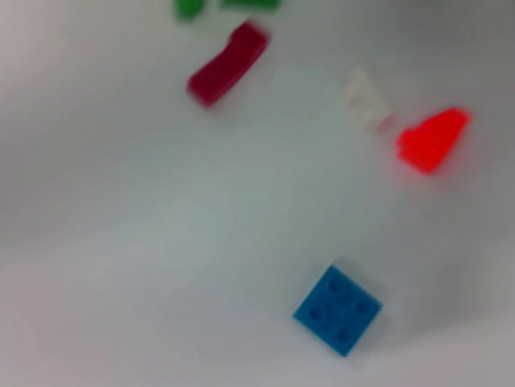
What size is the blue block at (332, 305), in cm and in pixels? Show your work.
Real span ≈ 3.1 cm
Opposite edges: (312, 289), (365, 332)
Apparent span = √((365 − 312)² + (332 − 289)²) = 68 px
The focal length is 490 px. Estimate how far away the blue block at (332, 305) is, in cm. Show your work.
Depth = focal length × real span / apparent span = 490 × 3.1 / 68 = 22.3 cm
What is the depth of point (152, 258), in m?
0.245
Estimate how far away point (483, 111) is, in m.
0.259
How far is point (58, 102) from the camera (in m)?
0.259
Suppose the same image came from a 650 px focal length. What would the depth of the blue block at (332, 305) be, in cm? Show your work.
Depth = focal length × real span / apparent span = 650 × 3.1 / 68 = 29.6 cm
